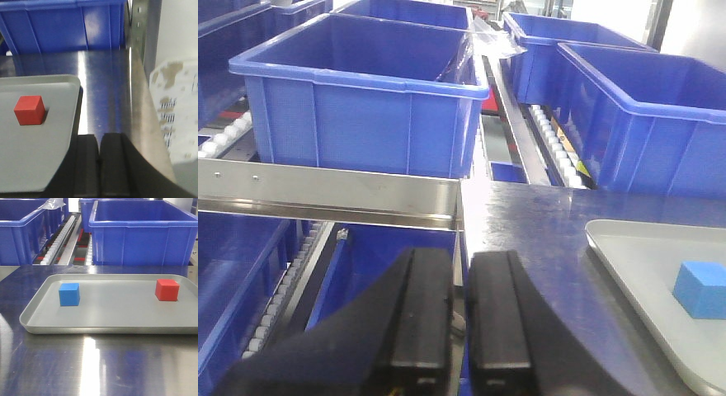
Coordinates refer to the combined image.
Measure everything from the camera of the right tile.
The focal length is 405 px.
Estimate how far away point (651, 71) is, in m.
0.94
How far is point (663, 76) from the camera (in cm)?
94.8
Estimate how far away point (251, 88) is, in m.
0.56
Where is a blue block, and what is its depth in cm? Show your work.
Location: (701, 288)
Edges: (699, 261), (699, 318)
Apparent size = 318 - 261 = 57 px
True size: about 4.8 cm
Distance = focal length * true size / apparent size = 405 * 4.8 / 57 = 34.1 cm
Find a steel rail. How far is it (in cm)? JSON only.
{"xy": [331, 194], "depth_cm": 63.8}
